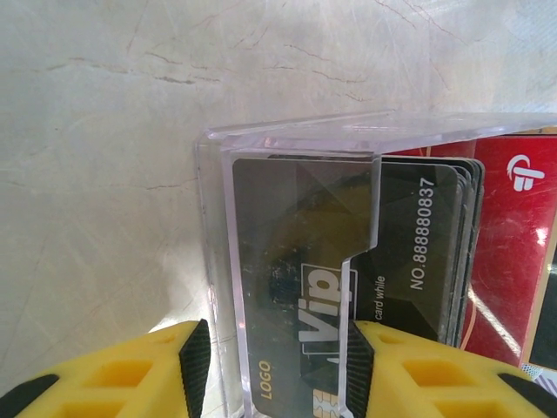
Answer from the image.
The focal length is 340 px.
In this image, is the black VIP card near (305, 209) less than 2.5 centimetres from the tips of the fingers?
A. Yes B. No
B
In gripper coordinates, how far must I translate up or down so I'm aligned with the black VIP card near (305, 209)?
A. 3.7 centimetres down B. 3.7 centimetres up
B
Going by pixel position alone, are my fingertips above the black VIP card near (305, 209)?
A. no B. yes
A
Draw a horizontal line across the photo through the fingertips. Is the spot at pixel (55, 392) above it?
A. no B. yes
A
